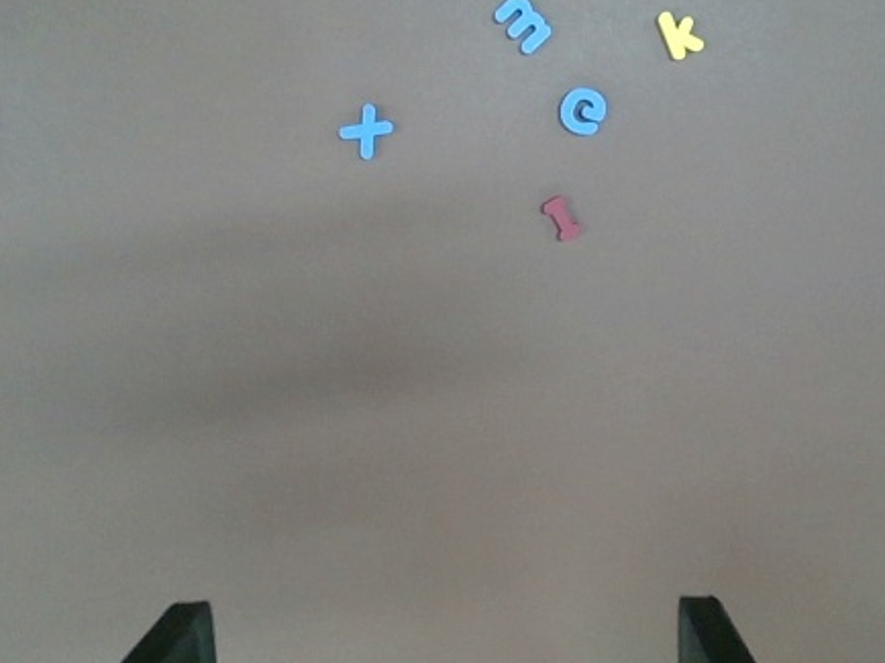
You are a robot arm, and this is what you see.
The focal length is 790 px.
- Should the jaws be shifted right to match up with the cross at pixel x=370, y=127? Return a boolean.
- false
- Along the approach direction, how far must the gripper still advance to reach the cross at pixel x=370, y=127? Round it.
- 41 centimeters
- Vertical misalignment, gripper frame, to the cross at pixel x=370, y=127: how much and which way? Round it.
- up by 15 centimeters
